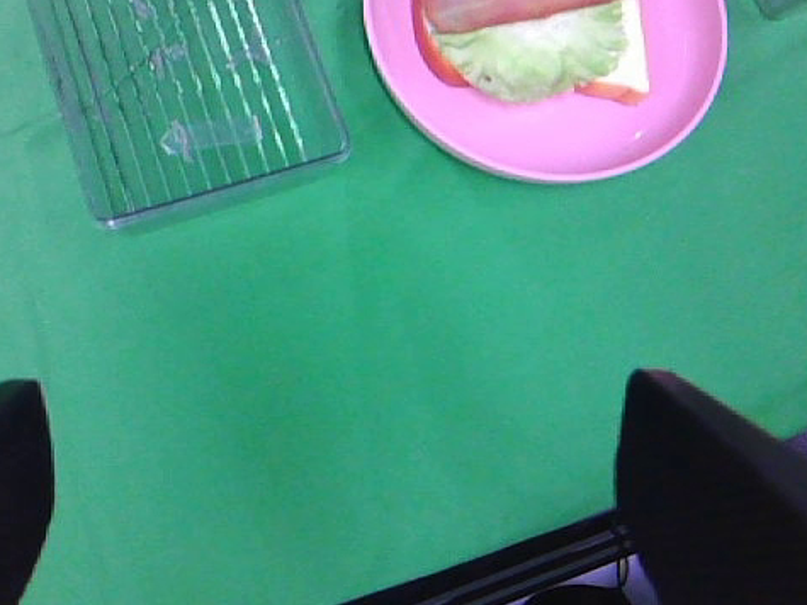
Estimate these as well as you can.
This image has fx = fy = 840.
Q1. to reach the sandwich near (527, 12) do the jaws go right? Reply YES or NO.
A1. YES

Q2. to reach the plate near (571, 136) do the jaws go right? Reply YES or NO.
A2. YES

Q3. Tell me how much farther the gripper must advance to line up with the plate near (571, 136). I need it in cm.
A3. 36.6

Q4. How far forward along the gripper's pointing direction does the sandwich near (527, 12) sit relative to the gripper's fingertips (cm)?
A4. 38.0

